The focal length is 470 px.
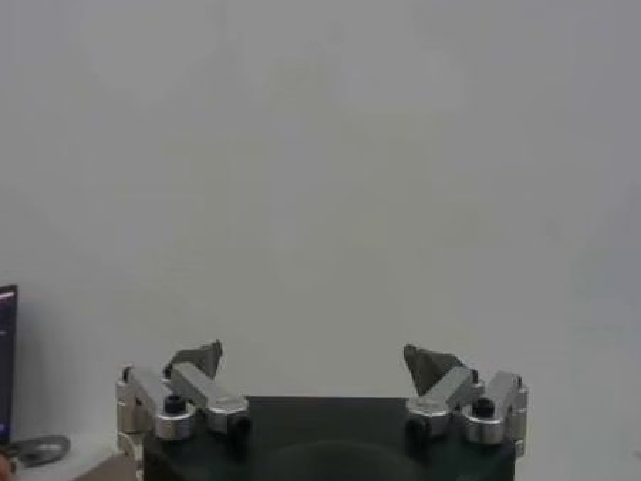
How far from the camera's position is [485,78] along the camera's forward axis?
0.663 meters

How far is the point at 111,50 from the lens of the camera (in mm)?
746

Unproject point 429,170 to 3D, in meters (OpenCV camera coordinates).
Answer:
(0.153, -0.099, 0.663)

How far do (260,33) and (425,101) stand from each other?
10.78 inches

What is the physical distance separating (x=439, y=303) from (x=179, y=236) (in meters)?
0.393

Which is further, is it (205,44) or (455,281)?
(205,44)

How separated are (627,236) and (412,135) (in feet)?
1.007

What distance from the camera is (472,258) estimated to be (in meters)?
0.647

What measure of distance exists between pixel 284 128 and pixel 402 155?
0.178m

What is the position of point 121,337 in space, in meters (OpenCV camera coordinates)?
(-0.307, 0.150, 0.705)

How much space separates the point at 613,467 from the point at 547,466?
7.6 centimetres

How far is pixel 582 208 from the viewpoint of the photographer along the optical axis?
63.2cm

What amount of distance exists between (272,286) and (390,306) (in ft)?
0.559

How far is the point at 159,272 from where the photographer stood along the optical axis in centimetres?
70.4

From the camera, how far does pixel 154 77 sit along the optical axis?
2.400ft

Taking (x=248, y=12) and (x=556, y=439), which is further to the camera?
(x=248, y=12)

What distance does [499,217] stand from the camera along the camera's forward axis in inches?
25.44

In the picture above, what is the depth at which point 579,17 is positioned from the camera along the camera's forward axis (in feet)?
2.133

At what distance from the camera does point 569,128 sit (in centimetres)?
64.1

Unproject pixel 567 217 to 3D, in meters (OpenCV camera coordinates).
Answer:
(0.328, -0.031, 0.633)
